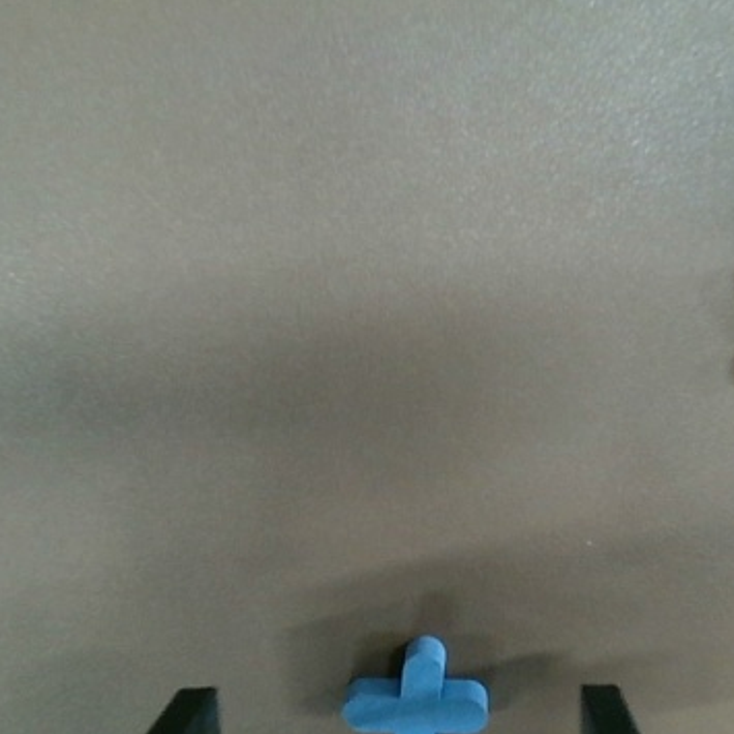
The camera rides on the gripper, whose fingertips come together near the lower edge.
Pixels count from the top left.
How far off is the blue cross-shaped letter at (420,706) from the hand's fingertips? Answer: 0.2 inches
